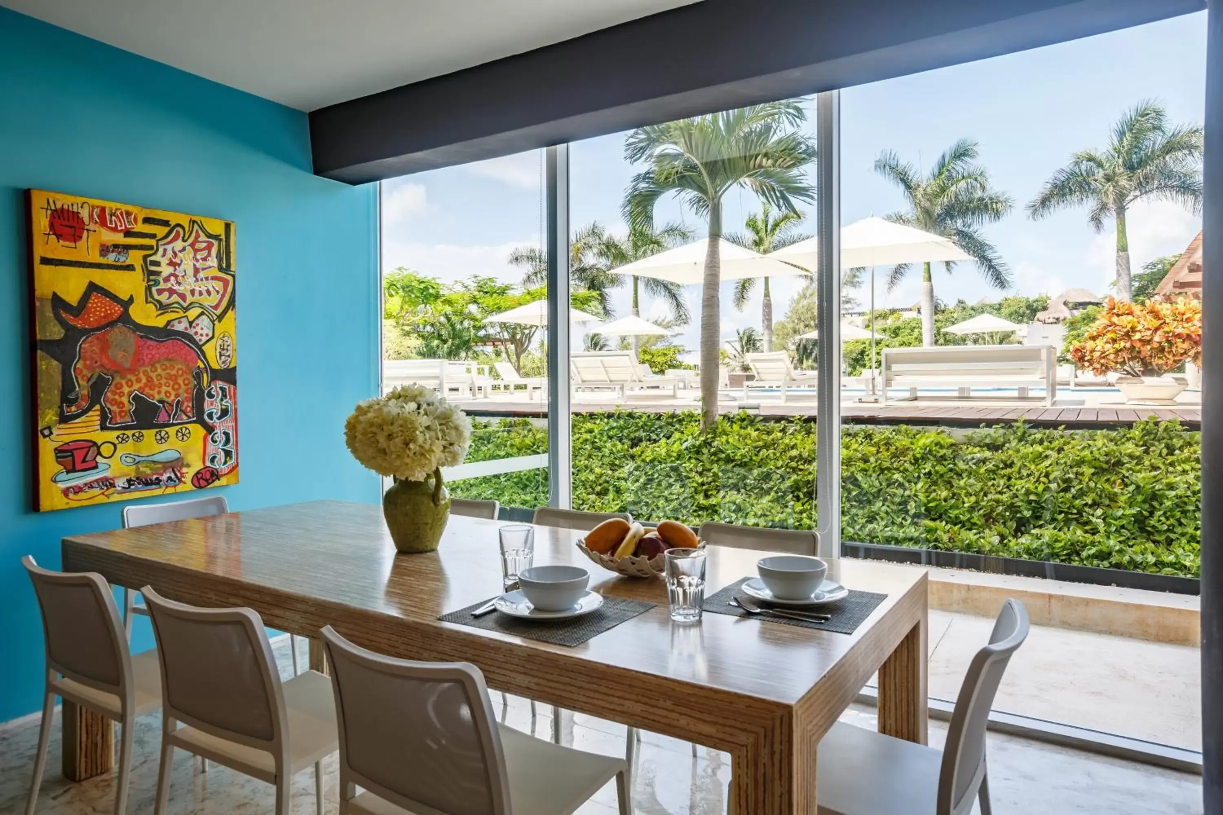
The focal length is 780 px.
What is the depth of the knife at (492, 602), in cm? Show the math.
Edge pixels: (471, 618), (519, 583)
Real span parallel to the image plane: about 12.5 cm
Span in pixels = sqrt((519 - 471)^2 + (618 - 583)^2) = 59 px
Distance = focal length * real span / span in pixels = 780 * 12.5 / 59 = 165.3 cm
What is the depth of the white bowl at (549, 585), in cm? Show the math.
Edge pixels: (518, 581), (588, 581)
Real span parallel to the image plane: about 14.5 cm
Span in pixels = 588 - 518 = 70 px
Distance = focal length * real span / span in pixels = 780 * 14.5 / 70 = 161.6 cm
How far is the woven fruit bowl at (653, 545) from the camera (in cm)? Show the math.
Edge pixels: (580, 539), (697, 546)
Real span parallel to the image plane: about 28.5 cm
Span in pixels = sqrt((697 - 580)^2 + (546 - 539)^2) = 117 px
Distance = focal length * real span / span in pixels = 780 * 28.5 / 117 = 190.0 cm
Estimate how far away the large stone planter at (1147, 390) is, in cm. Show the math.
Edge pixels: (1116, 386), (1187, 386)
Real span parallel to the image plane: about 23.6 cm
Span in pixels = 1187 - 1116 = 71 px
Distance = focal length * real span / span in pixels = 780 * 23.6 / 71 = 259.3 cm
